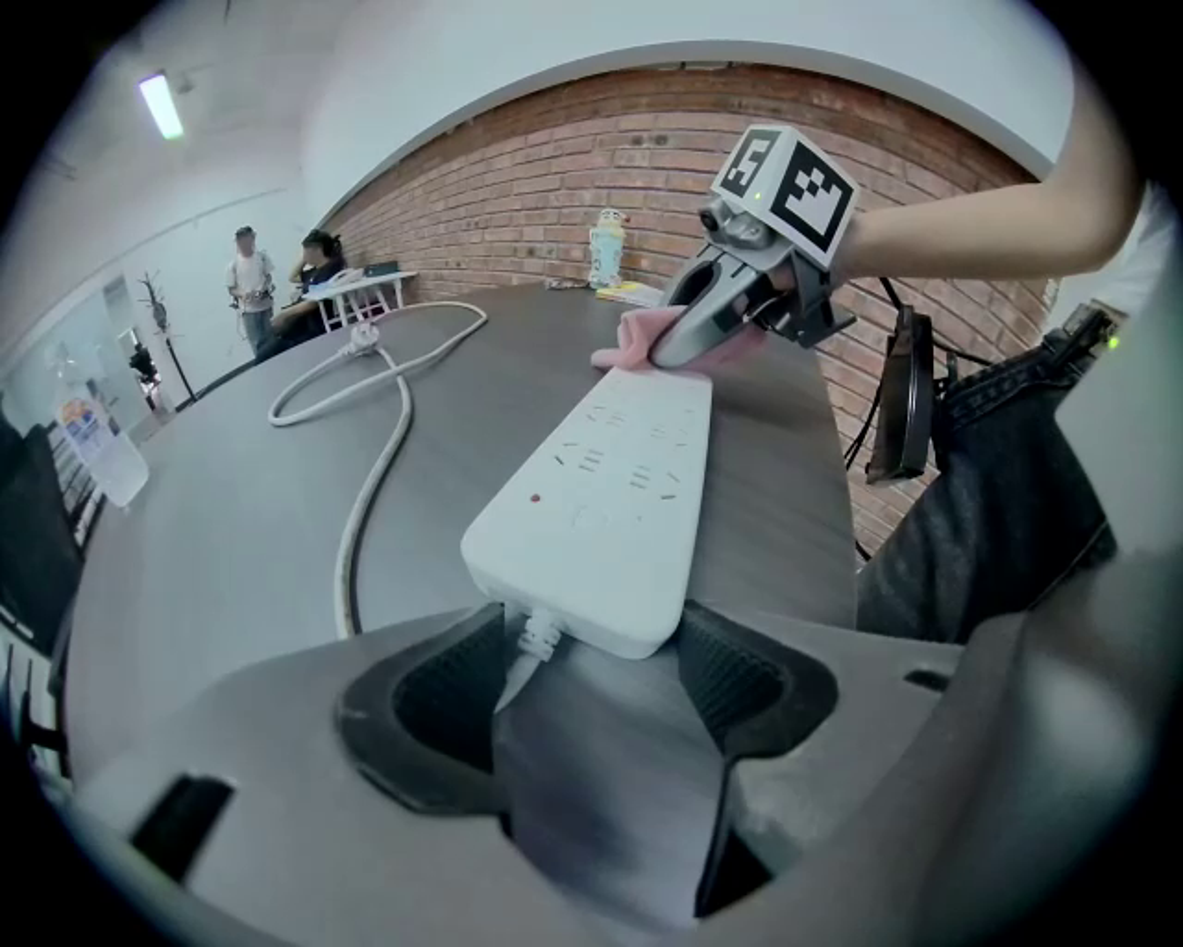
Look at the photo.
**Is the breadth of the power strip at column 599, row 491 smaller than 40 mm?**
no

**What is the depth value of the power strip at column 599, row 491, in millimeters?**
~122 mm

